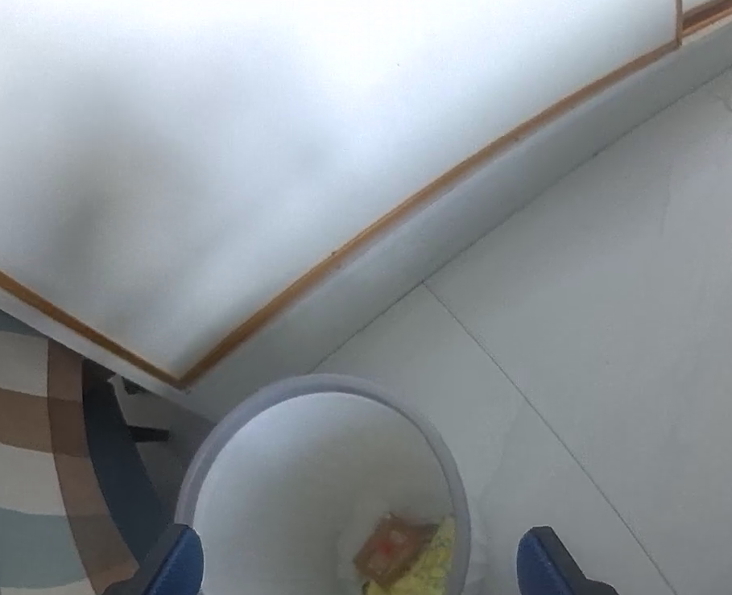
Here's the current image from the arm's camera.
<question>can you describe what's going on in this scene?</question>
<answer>the camera is looking down at a round, open bin on a pale tiled floor, with a brown wrapper and something yellow inside it. a white panel with brown edging fills the upper part, and there's some striped fabric at the lower left. two gripper tips poke in from the bottom.</answer>
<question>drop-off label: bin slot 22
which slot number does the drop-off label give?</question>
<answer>slot 22</answer>
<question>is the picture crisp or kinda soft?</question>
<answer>a bit soft and blurry</answer>
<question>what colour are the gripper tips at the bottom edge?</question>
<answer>they're dark blue with black.</answer>
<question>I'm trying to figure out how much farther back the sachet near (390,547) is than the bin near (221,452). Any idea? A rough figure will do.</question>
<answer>about 0.08 m</answer>
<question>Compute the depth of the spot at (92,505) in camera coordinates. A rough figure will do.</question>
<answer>about 0.30 m</answer>
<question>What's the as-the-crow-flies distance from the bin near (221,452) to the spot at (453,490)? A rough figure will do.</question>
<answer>about 0.16 m</answer>
